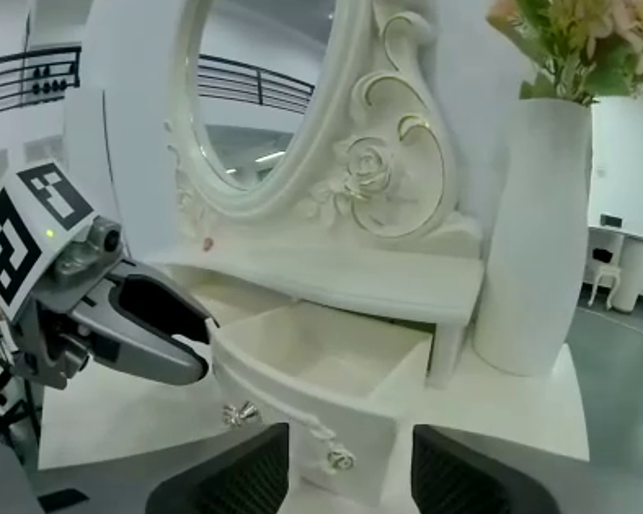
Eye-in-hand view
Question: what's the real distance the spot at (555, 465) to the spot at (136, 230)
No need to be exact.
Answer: Approximately 1.74 metres.

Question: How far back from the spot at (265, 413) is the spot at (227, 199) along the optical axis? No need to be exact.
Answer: Approximately 0.36 metres.

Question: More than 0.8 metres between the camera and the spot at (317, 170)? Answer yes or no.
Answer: No.

